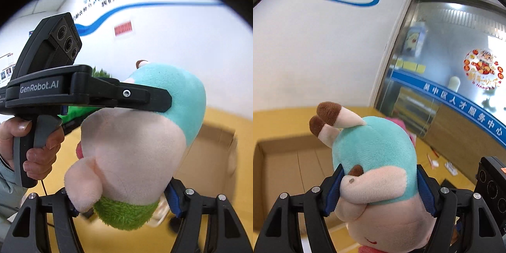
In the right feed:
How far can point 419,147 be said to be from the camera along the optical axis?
78.8 centimetres

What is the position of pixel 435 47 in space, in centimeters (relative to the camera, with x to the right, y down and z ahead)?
(44.5, -64.4, 73.9)

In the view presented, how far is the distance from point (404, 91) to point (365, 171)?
3.364ft

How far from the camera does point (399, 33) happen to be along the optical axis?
35.42 inches

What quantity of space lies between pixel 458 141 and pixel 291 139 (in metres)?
0.947

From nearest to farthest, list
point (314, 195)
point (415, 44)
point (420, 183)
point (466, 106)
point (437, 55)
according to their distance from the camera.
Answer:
point (314, 195) → point (420, 183) → point (466, 106) → point (437, 55) → point (415, 44)

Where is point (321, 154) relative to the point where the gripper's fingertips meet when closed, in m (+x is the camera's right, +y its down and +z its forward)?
(-0.248, 0.073, 0.325)

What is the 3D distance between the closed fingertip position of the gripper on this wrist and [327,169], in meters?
0.358

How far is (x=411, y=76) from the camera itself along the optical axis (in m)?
0.949

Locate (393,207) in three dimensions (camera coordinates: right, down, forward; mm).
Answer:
(11, 62, 77)

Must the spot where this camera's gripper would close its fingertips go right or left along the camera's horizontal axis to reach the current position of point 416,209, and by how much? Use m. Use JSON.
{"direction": "right", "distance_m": 0.031}

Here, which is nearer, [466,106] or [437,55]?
[466,106]

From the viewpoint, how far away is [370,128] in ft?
0.344

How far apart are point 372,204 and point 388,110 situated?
1.144m

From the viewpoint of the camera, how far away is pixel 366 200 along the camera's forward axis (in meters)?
0.076

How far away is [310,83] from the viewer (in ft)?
2.415

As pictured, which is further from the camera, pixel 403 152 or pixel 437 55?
pixel 437 55

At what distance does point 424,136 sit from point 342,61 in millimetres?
877

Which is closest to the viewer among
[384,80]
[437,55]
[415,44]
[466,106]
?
[466,106]

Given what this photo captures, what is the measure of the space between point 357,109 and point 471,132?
0.935m

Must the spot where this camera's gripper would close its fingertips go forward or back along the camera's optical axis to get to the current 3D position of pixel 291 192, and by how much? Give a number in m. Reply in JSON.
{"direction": "forward", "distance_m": 0.129}

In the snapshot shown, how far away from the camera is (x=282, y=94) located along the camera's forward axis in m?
0.624

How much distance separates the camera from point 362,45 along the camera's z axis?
0.813 meters

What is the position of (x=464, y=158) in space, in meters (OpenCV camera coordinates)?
(0.586, 0.212, 0.655)

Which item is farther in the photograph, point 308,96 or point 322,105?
point 308,96

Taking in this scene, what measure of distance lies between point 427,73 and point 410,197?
0.956 m

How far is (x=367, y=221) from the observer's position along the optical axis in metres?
0.075
